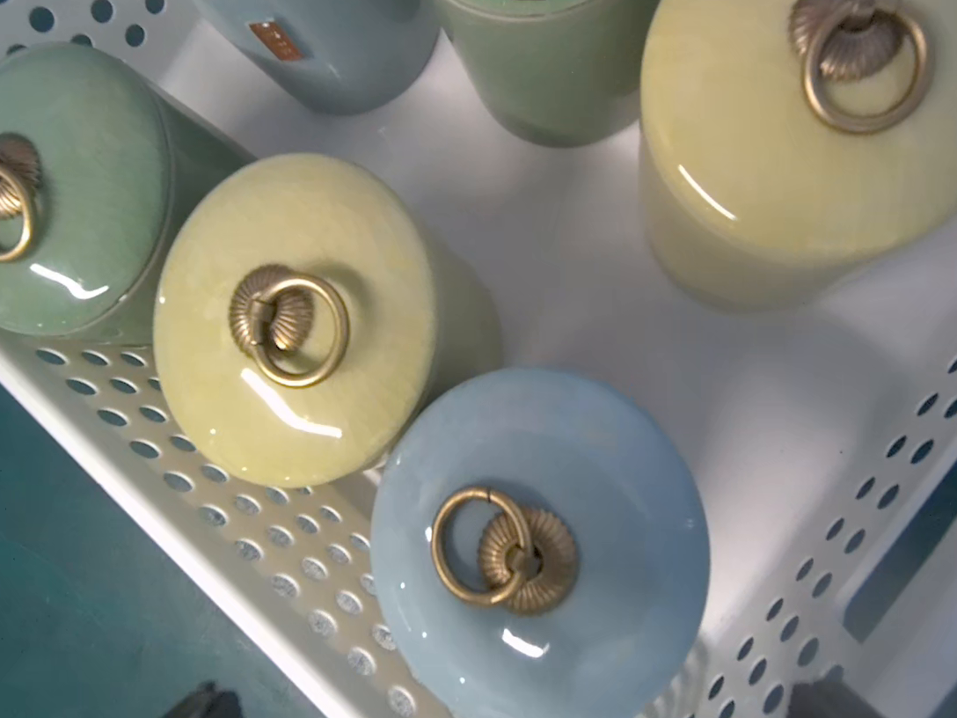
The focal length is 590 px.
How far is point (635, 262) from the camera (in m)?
0.220
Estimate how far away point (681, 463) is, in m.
0.135
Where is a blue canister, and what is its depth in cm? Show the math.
Location: (547, 632)
Edge pixels: (373, 555), (709, 555)
Apparent span = 709 - 373 = 336 px
Real span ≈ 7.7 cm
Depth = focal length * real span / apparent span = 590 * 7.7 / 336 = 13.5 cm
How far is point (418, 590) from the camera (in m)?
0.136
